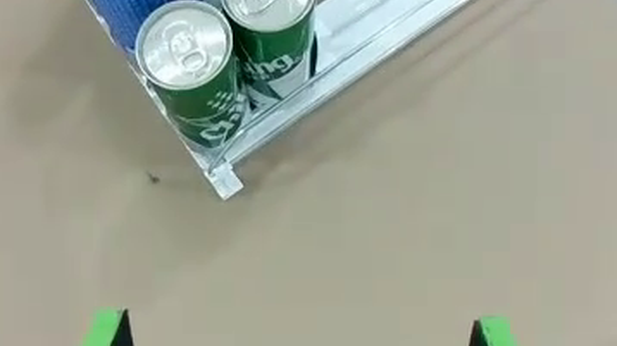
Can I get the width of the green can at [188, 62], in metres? 0.044 metres
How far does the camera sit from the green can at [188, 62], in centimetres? The camera is 31.8 centimetres from the green can at [188, 62].
